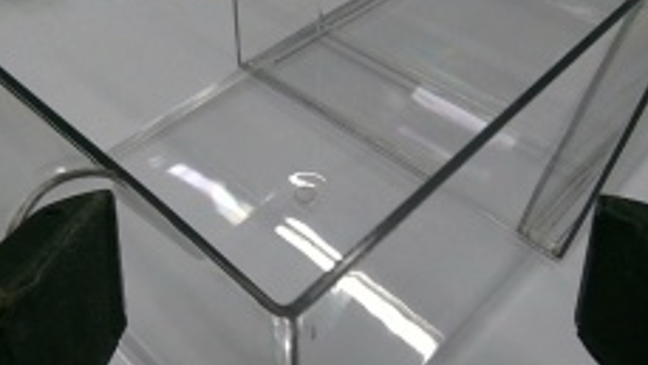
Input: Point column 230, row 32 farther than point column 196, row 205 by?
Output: 0.074 m
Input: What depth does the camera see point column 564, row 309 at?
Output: 0.194 m
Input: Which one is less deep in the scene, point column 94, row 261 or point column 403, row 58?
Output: point column 94, row 261
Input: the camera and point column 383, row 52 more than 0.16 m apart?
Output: yes
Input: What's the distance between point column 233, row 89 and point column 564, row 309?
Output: 0.155 m
